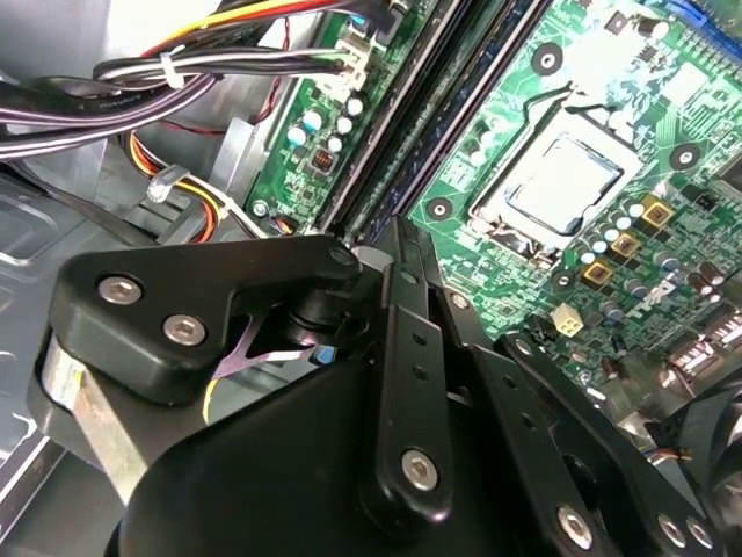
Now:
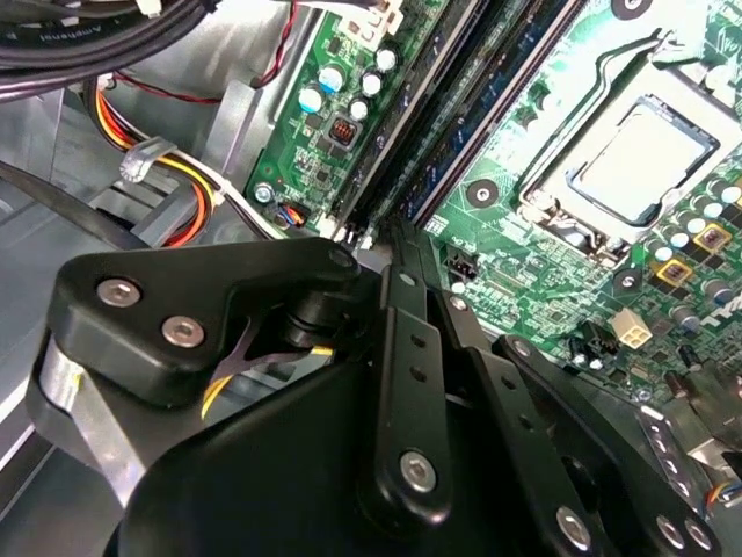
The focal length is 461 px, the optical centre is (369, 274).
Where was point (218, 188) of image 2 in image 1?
[223, 205]
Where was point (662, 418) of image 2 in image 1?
[605, 398]
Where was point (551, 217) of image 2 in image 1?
[495, 228]
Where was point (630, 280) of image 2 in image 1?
[565, 279]
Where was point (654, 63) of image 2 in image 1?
[567, 108]
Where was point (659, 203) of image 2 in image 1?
[581, 217]
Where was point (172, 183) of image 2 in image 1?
[185, 200]
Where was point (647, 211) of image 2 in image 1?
[572, 223]
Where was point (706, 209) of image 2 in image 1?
[618, 222]
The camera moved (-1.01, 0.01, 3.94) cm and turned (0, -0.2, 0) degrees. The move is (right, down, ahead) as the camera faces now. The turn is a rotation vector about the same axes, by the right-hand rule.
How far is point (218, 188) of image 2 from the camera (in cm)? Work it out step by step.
Same point in image 1: (223, 205)
Lens distortion: small
Corrected for the turn = (223, 205) rotated by (0, 0.2, 0) degrees = (225, 205)
Disparity in y = 205 - 188 = 17 px
Pixels from centre = 205 - 274 = -69 px
Depth = (focal length × move down - pixels from centre × move ahead) / disparity = (461 × 0.01 - (-69) × 3.94) / 17 = (4.61 - (-271.86)) / 17 = 276.47 / 17 = 16.3 cm
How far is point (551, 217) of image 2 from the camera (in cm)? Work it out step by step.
Same point in image 1: (495, 228)
Lens distortion: small
Corrected for the turn = (495, 228) rotated by (0, 0.2, 0) degrees = (497, 228)
Disparity in x = 497 - 551 = -54 px
Pixels from centre = 497 - 369 = 128 px
Depth = (focal length × move right - pixels from centre × move ahead) / disparity = (461 × (-1.01) - 128 × 3.94) / (-54) = (-465.61 - 504.32) / (-54) = -969.93 / (-54) = 18.0 cm
